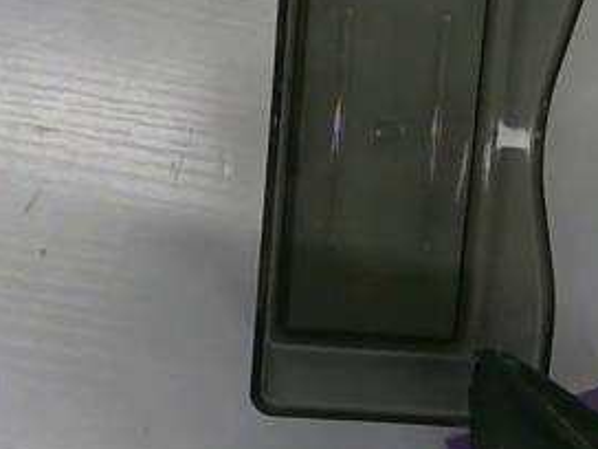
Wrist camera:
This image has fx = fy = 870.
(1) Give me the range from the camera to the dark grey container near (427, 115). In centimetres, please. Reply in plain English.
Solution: The dark grey container near (427, 115) is at a depth of 29 centimetres.
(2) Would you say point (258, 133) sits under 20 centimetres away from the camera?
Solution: nope
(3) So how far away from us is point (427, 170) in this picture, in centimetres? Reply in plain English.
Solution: The range from the camera to point (427, 170) is 29 centimetres.
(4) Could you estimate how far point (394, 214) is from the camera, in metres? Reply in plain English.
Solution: From the viewpoint of this photo, point (394, 214) is 0.29 metres away.
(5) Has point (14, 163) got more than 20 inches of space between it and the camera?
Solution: nope
